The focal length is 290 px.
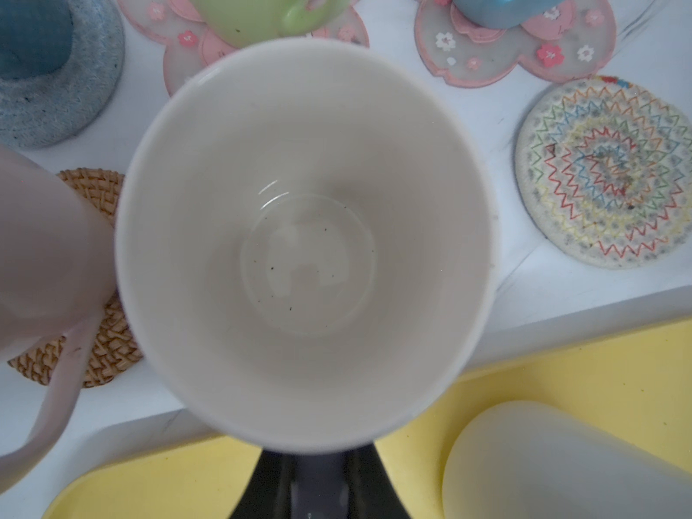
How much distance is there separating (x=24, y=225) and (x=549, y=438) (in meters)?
0.195

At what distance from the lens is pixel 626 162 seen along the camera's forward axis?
17.8 cm

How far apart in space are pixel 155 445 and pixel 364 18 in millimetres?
250

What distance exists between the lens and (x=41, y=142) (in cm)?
14.3

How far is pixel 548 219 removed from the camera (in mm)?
170

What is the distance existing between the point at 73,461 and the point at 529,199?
27.2cm

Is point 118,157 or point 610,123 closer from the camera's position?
point 118,157

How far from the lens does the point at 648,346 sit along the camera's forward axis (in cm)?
17.3

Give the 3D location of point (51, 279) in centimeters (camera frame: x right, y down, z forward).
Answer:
(-10.1, 0.7, 9.0)

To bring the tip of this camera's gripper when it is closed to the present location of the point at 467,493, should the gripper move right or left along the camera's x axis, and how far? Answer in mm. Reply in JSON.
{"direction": "right", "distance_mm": 60}

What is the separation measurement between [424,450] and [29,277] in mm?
177

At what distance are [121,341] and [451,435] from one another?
0.574ft

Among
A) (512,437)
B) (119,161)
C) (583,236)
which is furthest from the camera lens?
(583,236)

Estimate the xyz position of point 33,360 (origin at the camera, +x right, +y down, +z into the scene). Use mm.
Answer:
(-159, 48, 134)

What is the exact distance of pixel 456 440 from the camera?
0.514ft

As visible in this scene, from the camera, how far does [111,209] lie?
0.144 metres

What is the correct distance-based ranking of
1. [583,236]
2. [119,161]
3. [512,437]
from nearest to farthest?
[512,437]
[119,161]
[583,236]

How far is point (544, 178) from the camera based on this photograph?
0.172 m

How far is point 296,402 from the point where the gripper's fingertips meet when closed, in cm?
2.4

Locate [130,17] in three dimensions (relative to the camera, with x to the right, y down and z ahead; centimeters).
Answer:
(-12.6, -13.2, 15.5)

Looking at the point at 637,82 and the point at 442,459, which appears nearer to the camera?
the point at 442,459

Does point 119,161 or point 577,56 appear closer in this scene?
point 119,161

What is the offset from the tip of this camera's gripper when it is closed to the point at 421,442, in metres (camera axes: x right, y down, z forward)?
(0.047, 0.038, 0.060)

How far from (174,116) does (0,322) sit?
77 millimetres

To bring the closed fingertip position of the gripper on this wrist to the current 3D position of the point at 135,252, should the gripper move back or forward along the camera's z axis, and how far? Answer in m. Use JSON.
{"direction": "back", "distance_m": 0.031}

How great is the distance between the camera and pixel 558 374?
16.6 centimetres

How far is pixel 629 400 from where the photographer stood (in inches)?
6.69
